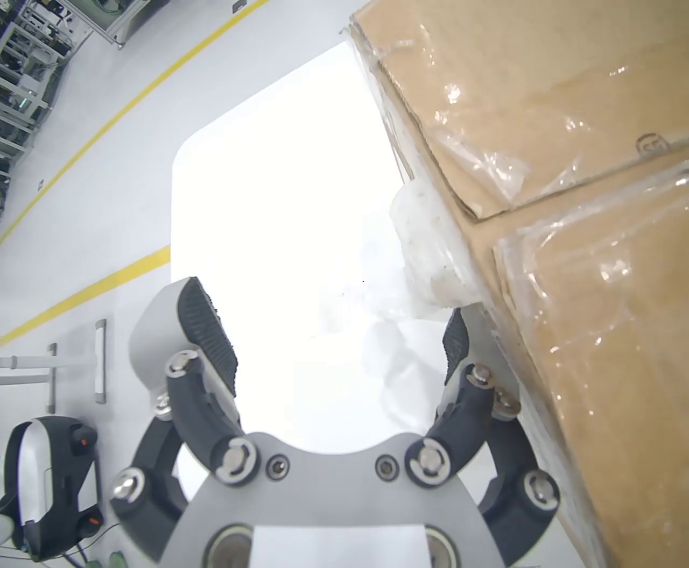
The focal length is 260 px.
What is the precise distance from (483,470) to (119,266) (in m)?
1.968

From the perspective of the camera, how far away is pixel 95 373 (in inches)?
54.74

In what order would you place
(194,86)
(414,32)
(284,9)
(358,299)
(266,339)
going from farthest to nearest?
(194,86)
(284,9)
(266,339)
(358,299)
(414,32)

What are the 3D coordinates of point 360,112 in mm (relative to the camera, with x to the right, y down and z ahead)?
(28, -202, 293)

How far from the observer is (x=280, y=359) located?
28.0 cm

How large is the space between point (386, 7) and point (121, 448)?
188.1 cm

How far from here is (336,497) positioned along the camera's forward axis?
0.053 metres

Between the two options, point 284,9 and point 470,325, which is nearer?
point 470,325

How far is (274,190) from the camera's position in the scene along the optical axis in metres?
0.324

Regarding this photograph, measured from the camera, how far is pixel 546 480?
0.064 meters

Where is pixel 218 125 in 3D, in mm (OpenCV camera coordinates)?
(-186, -253, 393)

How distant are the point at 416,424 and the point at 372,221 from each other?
7.64 inches

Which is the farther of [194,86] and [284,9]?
[194,86]

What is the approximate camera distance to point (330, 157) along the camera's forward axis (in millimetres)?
299

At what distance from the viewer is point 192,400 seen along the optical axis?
7.2 centimetres

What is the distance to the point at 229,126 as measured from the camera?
38.1 cm

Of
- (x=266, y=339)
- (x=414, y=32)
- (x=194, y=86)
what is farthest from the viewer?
(x=194, y=86)

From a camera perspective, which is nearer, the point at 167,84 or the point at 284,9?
the point at 284,9

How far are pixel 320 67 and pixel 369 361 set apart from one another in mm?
376

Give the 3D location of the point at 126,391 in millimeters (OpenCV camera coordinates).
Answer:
(-1104, 555, 1291)

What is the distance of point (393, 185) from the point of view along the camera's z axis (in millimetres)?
263

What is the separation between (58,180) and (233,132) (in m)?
3.171

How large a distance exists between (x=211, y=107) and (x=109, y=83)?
175.5 centimetres
